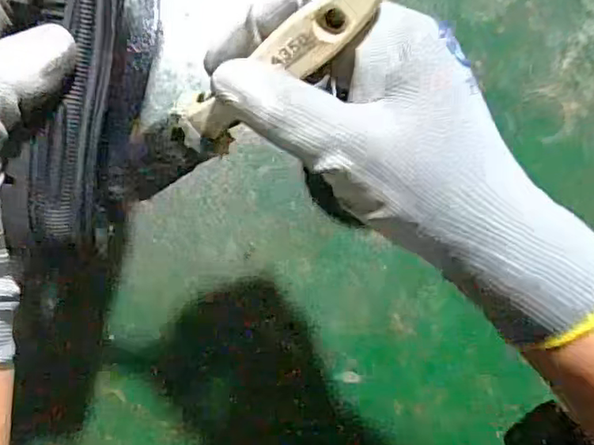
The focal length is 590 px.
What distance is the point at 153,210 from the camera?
0.455 m

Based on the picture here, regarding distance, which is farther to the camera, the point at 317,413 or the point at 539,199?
the point at 317,413

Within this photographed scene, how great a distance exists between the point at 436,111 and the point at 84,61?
131 millimetres

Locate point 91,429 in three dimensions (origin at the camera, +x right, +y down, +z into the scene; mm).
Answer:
(-160, 161, 438)

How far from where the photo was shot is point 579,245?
0.746 ft

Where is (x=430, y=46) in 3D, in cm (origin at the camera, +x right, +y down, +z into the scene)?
(4.4, -5.9, 20.5)

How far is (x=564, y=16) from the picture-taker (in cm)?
55.0

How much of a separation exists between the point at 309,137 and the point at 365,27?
4.2cm

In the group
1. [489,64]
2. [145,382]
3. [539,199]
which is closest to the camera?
[539,199]

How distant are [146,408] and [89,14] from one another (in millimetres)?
331

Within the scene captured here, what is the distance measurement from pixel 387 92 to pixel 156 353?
1.065ft

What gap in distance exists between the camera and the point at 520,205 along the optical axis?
0.227 metres

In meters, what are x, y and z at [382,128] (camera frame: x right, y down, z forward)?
(0.028, -0.031, 0.202)

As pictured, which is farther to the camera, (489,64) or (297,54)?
(489,64)

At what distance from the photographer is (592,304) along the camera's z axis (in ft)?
0.723

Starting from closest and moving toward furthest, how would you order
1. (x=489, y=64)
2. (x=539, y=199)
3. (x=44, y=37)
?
(x=44, y=37) → (x=539, y=199) → (x=489, y=64)

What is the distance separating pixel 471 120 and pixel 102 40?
139 mm

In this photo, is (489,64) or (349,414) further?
(489,64)

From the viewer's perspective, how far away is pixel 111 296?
44.8 cm

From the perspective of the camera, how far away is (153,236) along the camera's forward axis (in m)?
0.456

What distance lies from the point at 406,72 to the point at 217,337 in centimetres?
32.0

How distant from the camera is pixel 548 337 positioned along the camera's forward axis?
230 millimetres

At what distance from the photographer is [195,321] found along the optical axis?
0.467 metres
